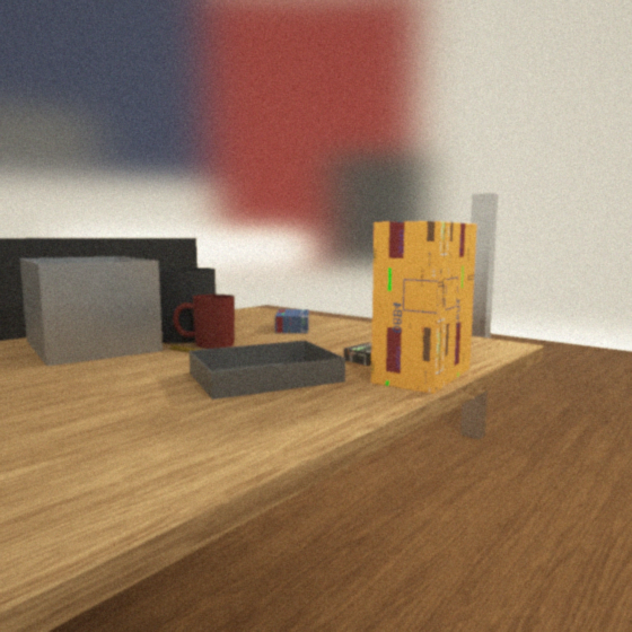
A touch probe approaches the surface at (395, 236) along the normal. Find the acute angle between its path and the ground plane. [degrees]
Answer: roughly 0 degrees
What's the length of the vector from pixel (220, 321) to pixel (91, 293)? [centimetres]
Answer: roughly 22 centimetres
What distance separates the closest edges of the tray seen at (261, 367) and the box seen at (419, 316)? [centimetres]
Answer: roughly 4 centimetres
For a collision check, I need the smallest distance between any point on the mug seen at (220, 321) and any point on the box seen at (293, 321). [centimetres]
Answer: roughly 12 centimetres
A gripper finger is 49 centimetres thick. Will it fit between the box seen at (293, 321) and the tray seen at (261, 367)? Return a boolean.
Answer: false
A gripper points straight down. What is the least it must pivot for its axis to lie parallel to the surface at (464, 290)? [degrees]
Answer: roughly 0 degrees
